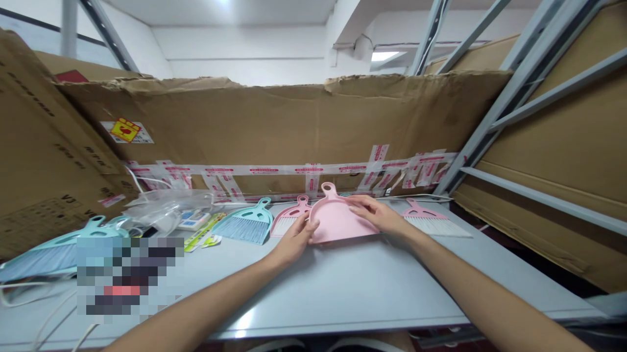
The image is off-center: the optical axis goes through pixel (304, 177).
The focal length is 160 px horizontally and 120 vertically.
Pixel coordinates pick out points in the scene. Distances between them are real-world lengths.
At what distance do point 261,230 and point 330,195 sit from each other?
0.238 m

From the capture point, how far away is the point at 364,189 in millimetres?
569

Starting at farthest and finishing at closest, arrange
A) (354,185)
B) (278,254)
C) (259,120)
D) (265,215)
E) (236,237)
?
(354,185) → (265,215) → (236,237) → (259,120) → (278,254)

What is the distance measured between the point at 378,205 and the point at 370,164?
0.171m

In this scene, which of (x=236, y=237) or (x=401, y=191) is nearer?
(x=236, y=237)

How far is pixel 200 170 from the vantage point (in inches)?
18.65

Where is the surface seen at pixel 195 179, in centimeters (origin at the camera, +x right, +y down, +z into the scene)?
(-34.9, 1.0, 50.1)

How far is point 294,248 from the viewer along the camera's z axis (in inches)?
12.30

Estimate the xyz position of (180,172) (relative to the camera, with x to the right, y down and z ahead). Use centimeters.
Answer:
(-38.5, -1.8, 48.4)

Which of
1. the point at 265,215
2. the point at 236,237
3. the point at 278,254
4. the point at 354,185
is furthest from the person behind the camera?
the point at 354,185

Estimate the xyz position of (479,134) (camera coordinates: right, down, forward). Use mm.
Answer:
(476, -151, 422)

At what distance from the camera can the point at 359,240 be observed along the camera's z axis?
0.410 meters

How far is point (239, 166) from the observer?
1.511 ft

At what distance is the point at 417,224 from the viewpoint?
0.453m

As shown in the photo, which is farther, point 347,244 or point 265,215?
point 265,215

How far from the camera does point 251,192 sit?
547 millimetres

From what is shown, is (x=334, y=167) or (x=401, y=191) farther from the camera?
(x=401, y=191)

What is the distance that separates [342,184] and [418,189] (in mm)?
307

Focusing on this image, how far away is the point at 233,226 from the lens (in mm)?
469

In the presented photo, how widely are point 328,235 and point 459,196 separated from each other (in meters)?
0.525

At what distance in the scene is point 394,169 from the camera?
0.489 meters

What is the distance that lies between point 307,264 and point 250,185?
0.335 m

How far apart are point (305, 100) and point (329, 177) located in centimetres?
28.5
